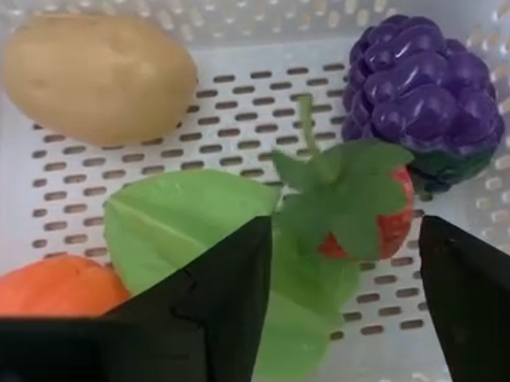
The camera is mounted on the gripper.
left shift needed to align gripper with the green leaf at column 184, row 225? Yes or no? yes
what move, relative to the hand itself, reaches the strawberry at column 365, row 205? right by 0.5 cm, then up by 0.6 cm, then forward by 0.5 cm
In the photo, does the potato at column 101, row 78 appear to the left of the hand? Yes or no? yes
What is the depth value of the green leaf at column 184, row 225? 12.2 cm
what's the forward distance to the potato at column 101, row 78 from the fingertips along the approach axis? 3.5 cm
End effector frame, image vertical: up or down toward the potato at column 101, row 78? up
